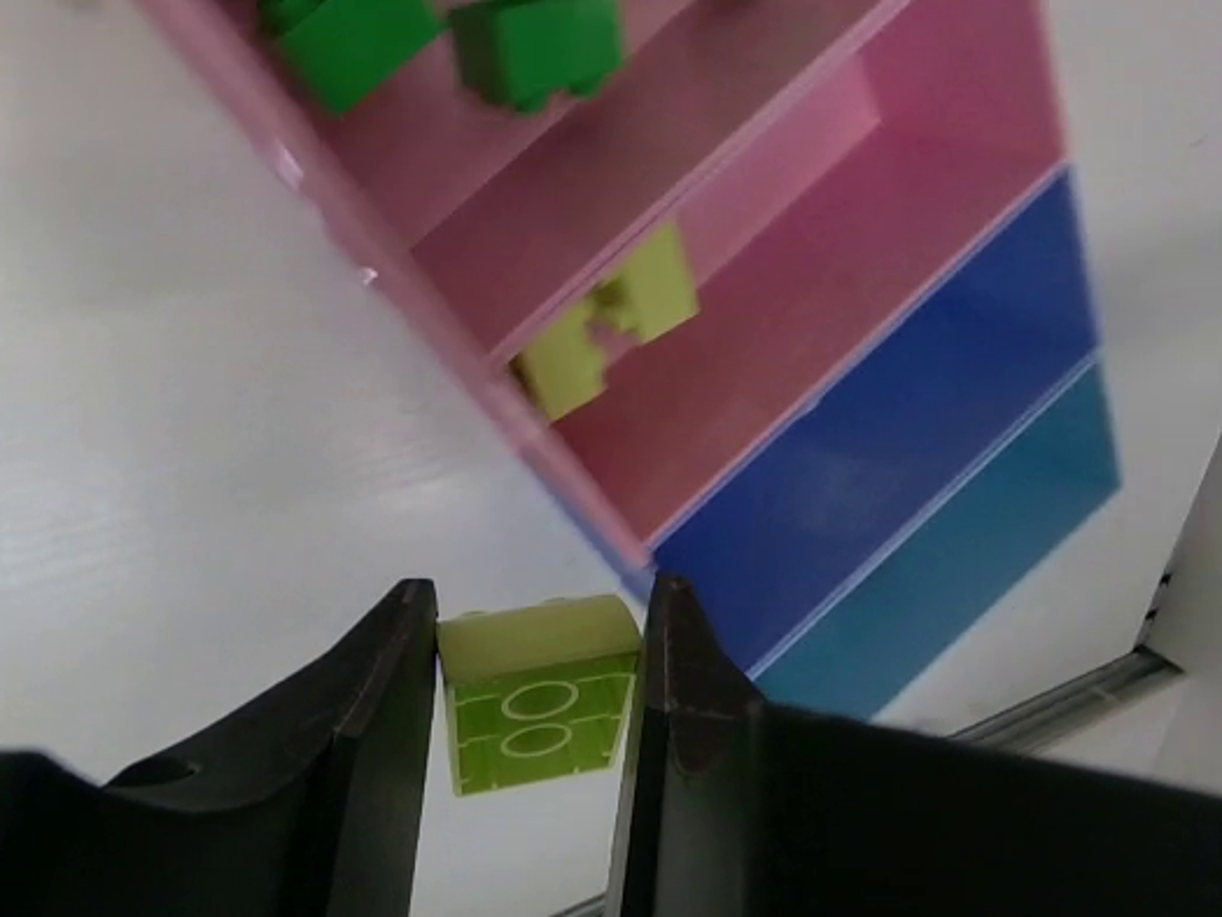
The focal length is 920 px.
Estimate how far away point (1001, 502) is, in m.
0.357
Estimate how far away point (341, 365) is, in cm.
25.8
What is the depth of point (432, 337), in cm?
19.9
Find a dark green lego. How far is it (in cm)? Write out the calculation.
Position in the image: (530, 45)
Edges: (458, 63), (621, 33)
Size in pixels = √((621 − 458)² + (63 − 33)²) = 166 px
True size ≈ 4.1 cm
Depth = focal length × true size ÷ size in pixels = 920 × 4.1 ÷ 166 = 22.7 cm
